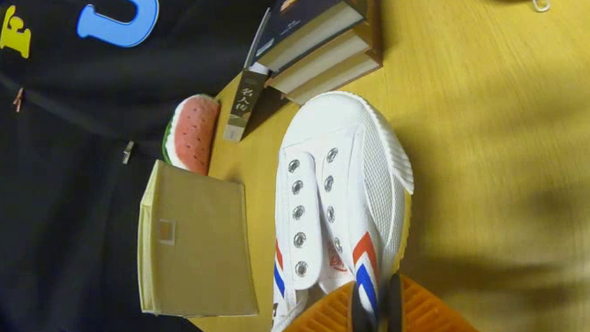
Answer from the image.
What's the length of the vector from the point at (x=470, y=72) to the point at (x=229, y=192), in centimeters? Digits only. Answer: 43.3
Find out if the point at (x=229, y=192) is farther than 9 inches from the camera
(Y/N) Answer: Y
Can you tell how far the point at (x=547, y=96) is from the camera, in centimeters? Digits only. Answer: 16.8
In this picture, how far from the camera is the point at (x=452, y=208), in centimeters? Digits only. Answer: 21.7
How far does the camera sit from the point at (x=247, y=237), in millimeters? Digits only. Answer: 488
